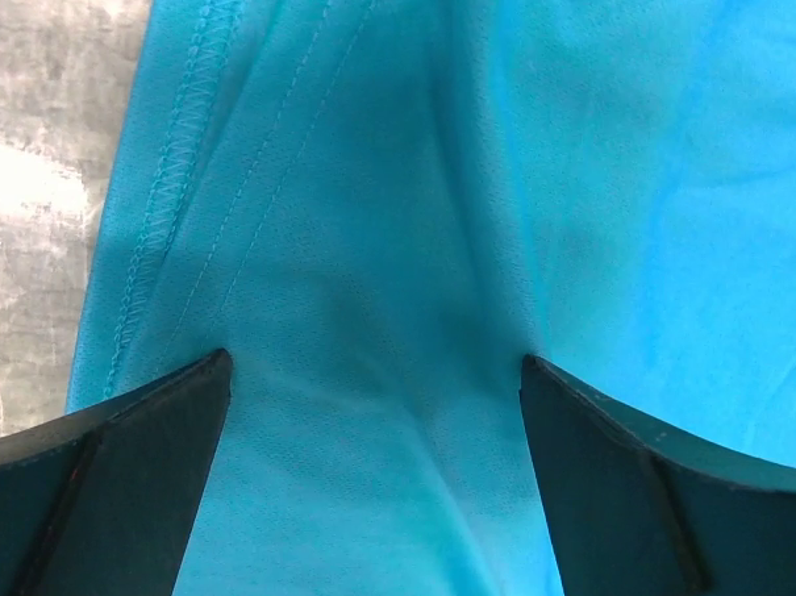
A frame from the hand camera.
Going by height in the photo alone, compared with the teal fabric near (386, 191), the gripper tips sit lower.
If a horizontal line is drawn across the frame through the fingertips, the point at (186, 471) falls below it.
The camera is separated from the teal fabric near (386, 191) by 137 millimetres.
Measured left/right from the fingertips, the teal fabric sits 4 millimetres right.
